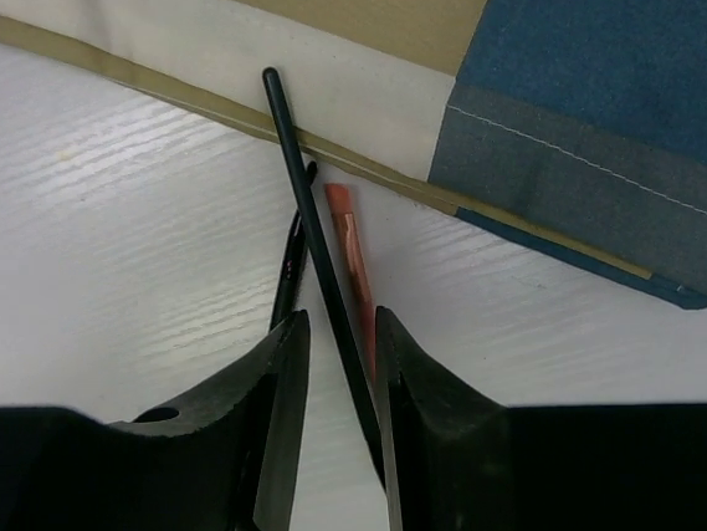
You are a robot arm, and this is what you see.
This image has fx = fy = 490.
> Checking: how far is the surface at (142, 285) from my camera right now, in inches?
6.7 in
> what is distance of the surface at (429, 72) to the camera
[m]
0.125 m
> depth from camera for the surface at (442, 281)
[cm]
16.1 cm
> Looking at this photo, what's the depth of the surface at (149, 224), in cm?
16.2 cm
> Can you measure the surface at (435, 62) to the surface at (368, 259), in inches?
2.5 in
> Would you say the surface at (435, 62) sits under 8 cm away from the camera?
no
